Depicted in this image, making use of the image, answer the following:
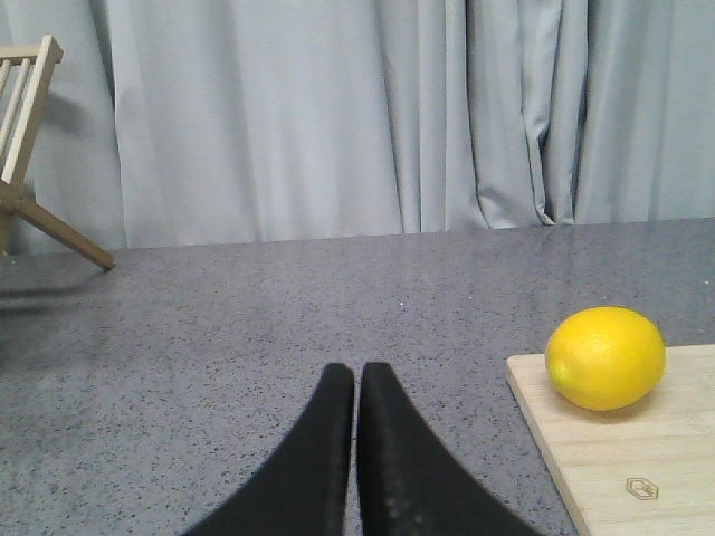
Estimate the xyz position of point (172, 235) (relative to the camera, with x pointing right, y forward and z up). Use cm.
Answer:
(-25.4, 75.7, 1.4)

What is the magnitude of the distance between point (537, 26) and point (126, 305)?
562mm

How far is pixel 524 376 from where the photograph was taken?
16.33 inches

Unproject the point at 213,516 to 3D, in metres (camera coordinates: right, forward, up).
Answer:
(-0.017, 0.064, -0.031)

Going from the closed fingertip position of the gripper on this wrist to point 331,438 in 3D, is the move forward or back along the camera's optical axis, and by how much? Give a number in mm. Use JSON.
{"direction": "back", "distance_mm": 33}

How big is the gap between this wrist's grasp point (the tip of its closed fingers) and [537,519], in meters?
0.262

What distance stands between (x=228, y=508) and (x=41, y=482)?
38.3 cm

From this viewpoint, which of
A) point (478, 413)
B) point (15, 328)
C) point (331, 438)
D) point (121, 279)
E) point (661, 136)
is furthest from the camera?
point (661, 136)

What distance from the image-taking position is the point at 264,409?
1.400 ft

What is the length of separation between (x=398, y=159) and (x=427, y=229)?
10.5cm

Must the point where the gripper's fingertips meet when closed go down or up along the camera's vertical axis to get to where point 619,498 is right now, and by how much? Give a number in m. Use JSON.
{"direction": "down", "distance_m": 0.108}

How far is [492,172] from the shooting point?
0.729 m

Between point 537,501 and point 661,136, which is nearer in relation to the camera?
point 537,501

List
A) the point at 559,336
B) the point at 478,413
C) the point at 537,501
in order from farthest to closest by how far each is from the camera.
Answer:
the point at 478,413
the point at 559,336
the point at 537,501

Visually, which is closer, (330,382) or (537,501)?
(330,382)

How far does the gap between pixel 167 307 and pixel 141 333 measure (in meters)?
0.052

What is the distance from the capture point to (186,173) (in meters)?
0.722

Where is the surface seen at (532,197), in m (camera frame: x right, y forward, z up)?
(0.231, 0.733, 0.064)

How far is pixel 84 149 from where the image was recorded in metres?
0.707

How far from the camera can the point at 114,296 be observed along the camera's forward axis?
62.9cm

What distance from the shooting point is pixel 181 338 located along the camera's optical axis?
1.748 ft

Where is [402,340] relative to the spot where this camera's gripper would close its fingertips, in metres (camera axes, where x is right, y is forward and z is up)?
(0.042, 0.392, -0.054)

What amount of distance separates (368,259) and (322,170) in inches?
5.52

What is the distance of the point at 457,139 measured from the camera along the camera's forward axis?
2.295 ft

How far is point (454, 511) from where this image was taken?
2.59 inches

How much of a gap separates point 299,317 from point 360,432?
45.7 cm

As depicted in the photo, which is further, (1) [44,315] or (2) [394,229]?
(2) [394,229]
